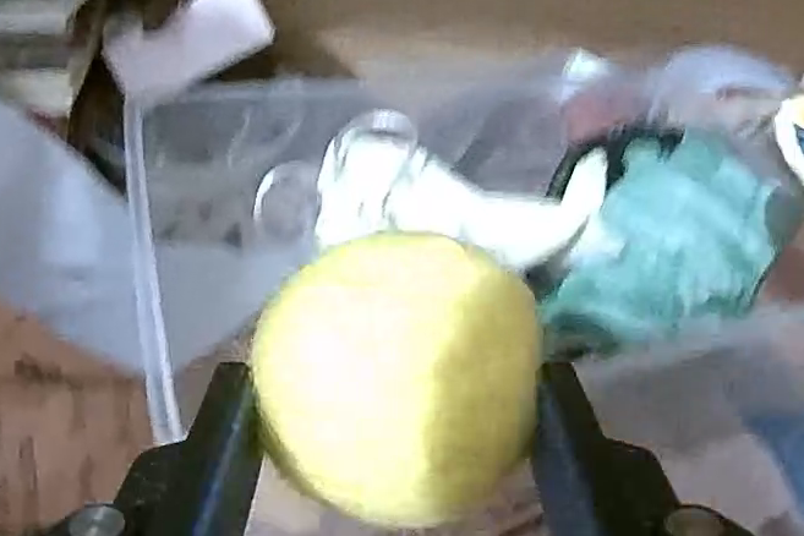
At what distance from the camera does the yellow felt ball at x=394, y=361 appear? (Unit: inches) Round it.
around 4 in
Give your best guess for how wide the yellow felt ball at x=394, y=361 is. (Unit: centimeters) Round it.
around 4 cm
